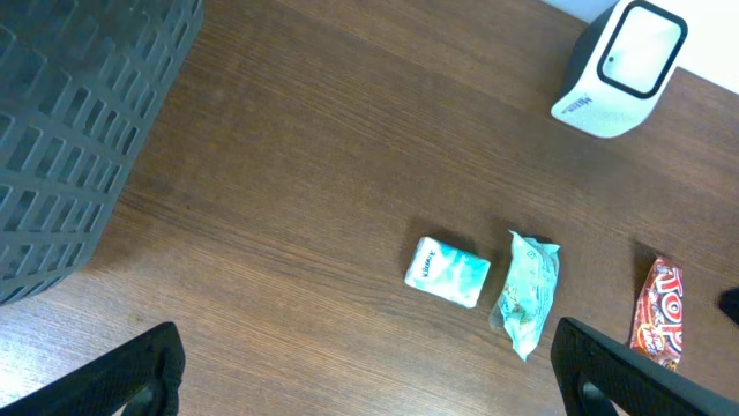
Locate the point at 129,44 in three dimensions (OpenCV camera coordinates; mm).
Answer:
(-179, -122, 276)

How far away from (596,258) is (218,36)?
50.2 centimetres

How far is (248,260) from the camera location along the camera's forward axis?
15.17 inches

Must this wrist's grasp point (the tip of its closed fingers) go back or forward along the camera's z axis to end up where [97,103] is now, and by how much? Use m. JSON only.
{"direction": "forward", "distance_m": 0.172}

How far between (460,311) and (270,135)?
28.1cm

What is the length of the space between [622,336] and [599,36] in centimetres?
34.1

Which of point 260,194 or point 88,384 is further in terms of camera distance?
point 260,194

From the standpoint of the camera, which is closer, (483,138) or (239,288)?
(239,288)

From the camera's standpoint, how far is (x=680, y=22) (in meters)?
0.39

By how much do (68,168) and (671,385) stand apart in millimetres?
338

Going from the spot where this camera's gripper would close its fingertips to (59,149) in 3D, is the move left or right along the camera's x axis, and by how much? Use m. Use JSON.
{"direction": "left", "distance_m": 0.205}

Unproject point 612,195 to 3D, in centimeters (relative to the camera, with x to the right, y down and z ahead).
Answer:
(29.7, -1.6, 45.6)

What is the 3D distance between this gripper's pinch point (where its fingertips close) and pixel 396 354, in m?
0.33

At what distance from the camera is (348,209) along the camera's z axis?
407mm

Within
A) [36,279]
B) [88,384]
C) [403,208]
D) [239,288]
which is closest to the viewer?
[88,384]

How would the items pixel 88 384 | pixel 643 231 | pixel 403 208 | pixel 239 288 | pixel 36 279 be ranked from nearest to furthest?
pixel 88 384, pixel 36 279, pixel 239 288, pixel 403 208, pixel 643 231

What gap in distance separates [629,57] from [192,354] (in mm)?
543

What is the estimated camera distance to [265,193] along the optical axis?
1.298 feet

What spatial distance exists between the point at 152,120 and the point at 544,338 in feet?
1.58

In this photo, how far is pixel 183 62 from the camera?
1.304 feet

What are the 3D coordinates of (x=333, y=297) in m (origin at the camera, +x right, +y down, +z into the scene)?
(-0.039, 0.093, 0.394)

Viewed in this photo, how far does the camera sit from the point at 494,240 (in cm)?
42.7

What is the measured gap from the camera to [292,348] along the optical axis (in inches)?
15.04

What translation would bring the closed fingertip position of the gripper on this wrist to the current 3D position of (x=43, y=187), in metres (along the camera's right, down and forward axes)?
(-0.215, -0.048, 0.149)

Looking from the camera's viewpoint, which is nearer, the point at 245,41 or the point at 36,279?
the point at 36,279

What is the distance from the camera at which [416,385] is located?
0.40 meters

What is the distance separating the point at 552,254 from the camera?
0.42 meters
